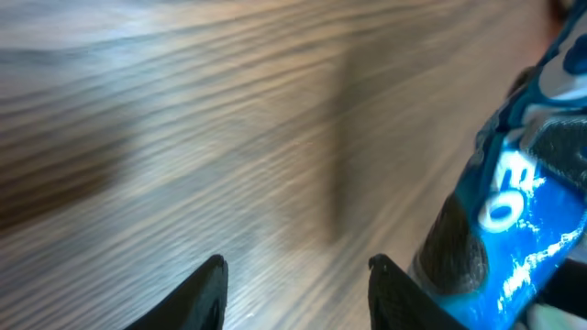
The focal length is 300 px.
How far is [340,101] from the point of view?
0.607ft

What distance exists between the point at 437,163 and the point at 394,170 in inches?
2.27

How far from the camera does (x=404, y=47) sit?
0.214 m

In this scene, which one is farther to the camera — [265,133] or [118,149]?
[265,133]

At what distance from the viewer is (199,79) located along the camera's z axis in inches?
5.31

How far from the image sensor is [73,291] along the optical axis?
0.117 m

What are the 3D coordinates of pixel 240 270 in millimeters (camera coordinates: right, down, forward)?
(-29, 56, 159)

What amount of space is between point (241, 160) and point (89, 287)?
0.273 feet

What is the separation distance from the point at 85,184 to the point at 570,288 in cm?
45.8

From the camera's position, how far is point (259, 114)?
0.154m

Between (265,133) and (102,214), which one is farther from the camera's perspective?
(265,133)

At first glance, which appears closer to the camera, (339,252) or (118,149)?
(118,149)

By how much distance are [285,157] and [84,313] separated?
11.4 cm

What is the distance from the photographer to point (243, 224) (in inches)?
6.18

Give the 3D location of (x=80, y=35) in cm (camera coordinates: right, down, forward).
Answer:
(-7.9, -4.8, 10.9)

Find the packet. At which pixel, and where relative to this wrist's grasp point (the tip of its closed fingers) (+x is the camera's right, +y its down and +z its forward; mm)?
(523, 211), offset (82, -17, 9)

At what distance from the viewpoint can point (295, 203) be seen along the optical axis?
0.175 m

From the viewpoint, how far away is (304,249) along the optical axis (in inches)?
7.20
